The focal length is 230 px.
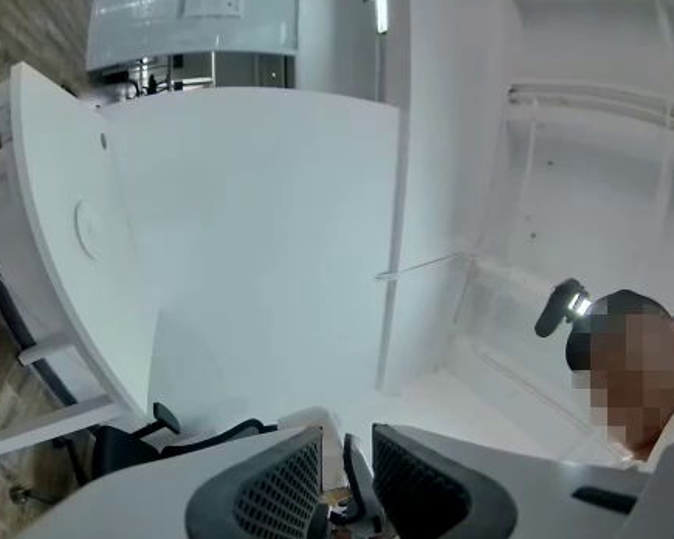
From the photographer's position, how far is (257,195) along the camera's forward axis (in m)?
1.13

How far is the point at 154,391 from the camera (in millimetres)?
1060

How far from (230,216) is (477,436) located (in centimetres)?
286.2

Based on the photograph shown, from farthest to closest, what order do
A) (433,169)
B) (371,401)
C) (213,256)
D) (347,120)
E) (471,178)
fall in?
(371,401)
(471,178)
(433,169)
(347,120)
(213,256)

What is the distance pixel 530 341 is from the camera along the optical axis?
184.5cm

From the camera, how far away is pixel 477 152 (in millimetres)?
1831

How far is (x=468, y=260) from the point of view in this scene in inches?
87.51

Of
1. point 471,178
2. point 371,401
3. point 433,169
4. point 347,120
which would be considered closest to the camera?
point 347,120

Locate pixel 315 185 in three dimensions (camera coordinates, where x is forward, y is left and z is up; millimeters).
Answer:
(1264, 119, 460)

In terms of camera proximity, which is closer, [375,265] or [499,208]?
[375,265]

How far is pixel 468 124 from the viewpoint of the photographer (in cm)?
167.4

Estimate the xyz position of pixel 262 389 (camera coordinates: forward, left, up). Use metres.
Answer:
(1.472, 0.537, -0.829)

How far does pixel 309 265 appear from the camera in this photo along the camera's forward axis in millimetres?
1394

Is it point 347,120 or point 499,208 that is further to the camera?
point 499,208

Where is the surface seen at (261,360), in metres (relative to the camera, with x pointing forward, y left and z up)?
(1.402, 0.498, -0.573)

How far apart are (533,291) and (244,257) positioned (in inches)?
95.59

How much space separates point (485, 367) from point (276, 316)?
2.37 meters

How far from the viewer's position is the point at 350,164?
1.34 m

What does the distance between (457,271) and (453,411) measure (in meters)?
1.53

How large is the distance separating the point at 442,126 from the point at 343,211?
3.369 ft

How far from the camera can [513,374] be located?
1.96 meters

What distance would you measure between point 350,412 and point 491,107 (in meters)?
3.24

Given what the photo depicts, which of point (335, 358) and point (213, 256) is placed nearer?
point (213, 256)
